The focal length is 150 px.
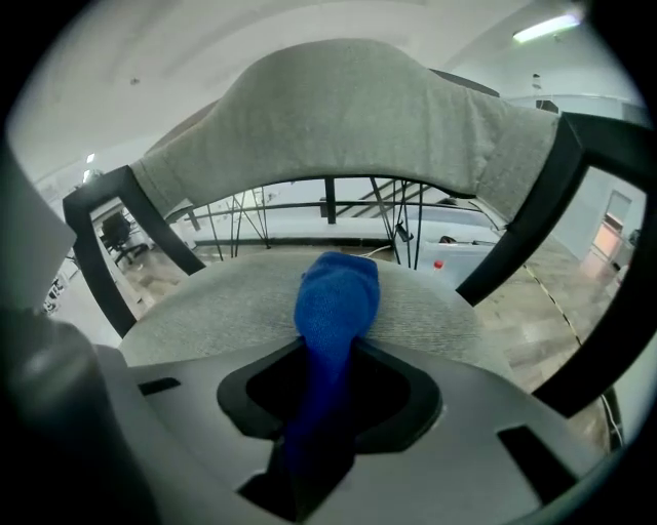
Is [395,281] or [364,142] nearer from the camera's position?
[395,281]

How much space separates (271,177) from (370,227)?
0.87 m

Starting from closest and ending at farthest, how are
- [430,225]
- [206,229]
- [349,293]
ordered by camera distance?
[349,293] < [430,225] < [206,229]

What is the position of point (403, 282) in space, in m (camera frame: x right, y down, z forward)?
(0.080, 0.021, 0.156)

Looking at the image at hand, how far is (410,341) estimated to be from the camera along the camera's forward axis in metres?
0.10

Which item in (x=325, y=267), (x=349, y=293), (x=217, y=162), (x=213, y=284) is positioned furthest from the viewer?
(x=217, y=162)

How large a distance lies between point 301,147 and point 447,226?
1.10 m

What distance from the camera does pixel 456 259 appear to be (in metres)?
0.50

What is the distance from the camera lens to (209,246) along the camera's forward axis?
1.23 m

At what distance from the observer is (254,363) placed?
0.205ft

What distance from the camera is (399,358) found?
0.07 metres

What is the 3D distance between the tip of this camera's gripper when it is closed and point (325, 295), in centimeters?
3.0

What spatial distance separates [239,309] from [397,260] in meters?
0.86

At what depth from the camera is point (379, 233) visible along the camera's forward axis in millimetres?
951

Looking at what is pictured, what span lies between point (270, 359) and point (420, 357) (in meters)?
0.08

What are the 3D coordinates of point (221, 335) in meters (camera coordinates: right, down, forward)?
(-0.095, 0.065, 0.114)

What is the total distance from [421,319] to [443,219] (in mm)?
1090

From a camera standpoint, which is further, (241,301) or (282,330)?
(241,301)

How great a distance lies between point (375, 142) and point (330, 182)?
80.1cm

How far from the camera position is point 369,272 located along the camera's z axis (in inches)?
5.46

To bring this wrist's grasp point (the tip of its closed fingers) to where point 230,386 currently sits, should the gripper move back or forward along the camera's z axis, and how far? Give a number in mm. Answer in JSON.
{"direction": "back", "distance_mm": 64}

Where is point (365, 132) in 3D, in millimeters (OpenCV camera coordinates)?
(54, -189, 185)

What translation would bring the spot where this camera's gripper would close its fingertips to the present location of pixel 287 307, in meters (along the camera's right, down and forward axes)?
(-0.031, -0.011, 0.033)

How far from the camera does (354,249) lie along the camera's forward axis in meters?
0.98

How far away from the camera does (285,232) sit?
1093 millimetres

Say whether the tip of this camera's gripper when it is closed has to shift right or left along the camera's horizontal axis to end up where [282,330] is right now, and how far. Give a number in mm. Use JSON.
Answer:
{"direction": "left", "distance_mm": 31}

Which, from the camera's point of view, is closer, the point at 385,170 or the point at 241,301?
the point at 241,301
